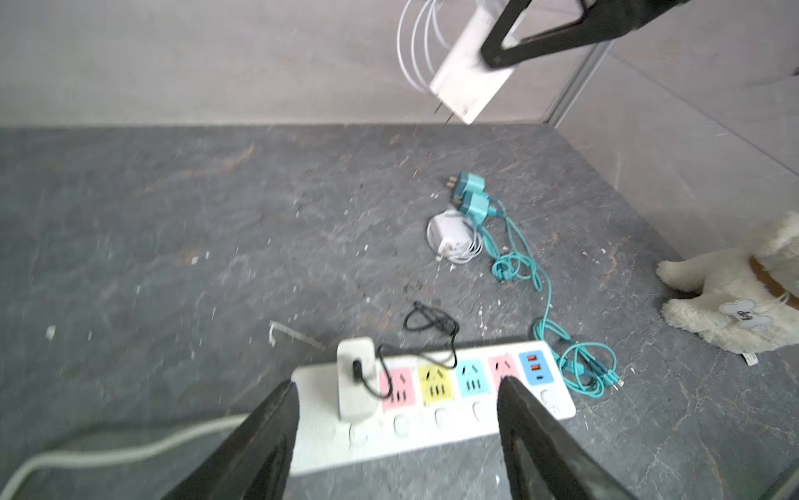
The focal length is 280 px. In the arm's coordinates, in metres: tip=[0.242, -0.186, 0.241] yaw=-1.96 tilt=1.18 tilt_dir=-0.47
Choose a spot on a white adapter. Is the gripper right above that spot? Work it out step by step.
White adapter: at (354, 380)
Going straight down, the gripper lands at: (351, 455)
Error right in the image: about -0.006 m
Error up in the image: about 0.042 m
Image right, in the arm's axes = (cos(yaw), sin(yaw)) = (cos(-1.96), sin(-1.96)) = (-0.379, -0.925)
Image up, in the arm's axes = (-sin(yaw), cos(yaw)) = (0.925, -0.379)
Move = error right * image right + error up * image up = -0.006 * (-0.379, -0.925) + 0.042 * (0.925, -0.379) = (0.041, -0.010) m
New position = tip + move = (0.242, -0.186) + (0.041, -0.010) = (0.283, -0.196) m
Length of the move = sqrt(0.041^2 + (-0.010)^2) = 0.042 m
Lined up (within 0.02 m)? 0.042 >= 0.02, so no
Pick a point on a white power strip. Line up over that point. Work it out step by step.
White power strip: at (319, 432)
Going straight down, the gripper lands at: (351, 455)
Error right in the image: about -0.029 m
Error up in the image: about 0.016 m
Image right, in the arm's axes = (cos(yaw), sin(yaw)) = (cos(-1.96), sin(-1.96)) = (-0.379, -0.925)
Image up, in the arm's axes = (-sin(yaw), cos(yaw)) = (0.925, -0.379)
Move = error right * image right + error up * image up = -0.029 * (-0.379, -0.925) + 0.016 * (0.925, -0.379) = (0.026, 0.021) m
New position = tip + move = (0.242, -0.186) + (0.026, 0.021) = (0.268, -0.165) m
Length of the move = sqrt(0.026^2 + 0.021^2) = 0.033 m
Lined up to begin with (within 0.02 m)? 0.033 >= 0.02, so no
